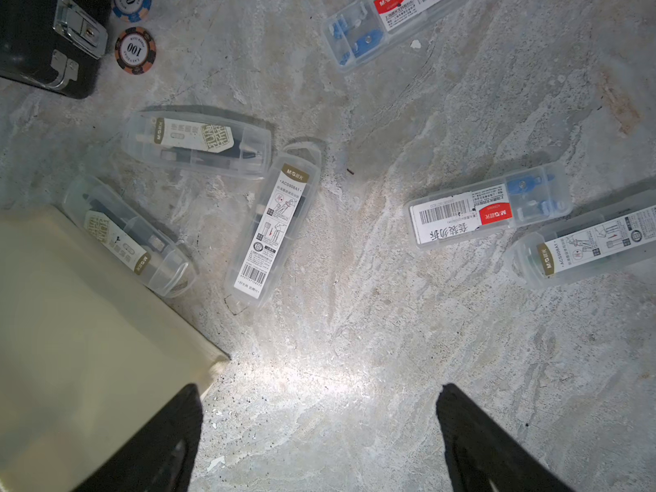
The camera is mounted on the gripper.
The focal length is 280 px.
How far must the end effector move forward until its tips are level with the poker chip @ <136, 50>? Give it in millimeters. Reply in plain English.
To be level with the poker chip @ <136, 50>, the gripper must still advance 249 millimeters.
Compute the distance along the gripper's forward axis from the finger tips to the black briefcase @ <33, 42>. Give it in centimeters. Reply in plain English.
The fingertips would draw even with the black briefcase @ <33, 42> after a forward move of 18.9 centimeters.
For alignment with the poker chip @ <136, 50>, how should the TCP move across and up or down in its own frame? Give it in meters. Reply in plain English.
To center the poker chip @ <136, 50> on the tool axis, the gripper moves 0.171 meters to the left and 0.125 meters up.
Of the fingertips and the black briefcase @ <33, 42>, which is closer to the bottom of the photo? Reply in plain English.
The fingertips are nearer the bottom of the photo than the black briefcase @ <33, 42>.
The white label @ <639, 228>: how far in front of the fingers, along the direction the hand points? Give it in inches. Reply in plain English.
Moving straight along its axis, the tool tip reaches the level of the white label @ <639, 228> after 5.6 inches.
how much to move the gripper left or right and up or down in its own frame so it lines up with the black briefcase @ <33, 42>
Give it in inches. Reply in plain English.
The in-plane displacement from the gripper axis to the black briefcase @ <33, 42> amounts to 8.5 inches to the left and 4.8 inches up.
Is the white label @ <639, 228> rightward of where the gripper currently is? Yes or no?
yes
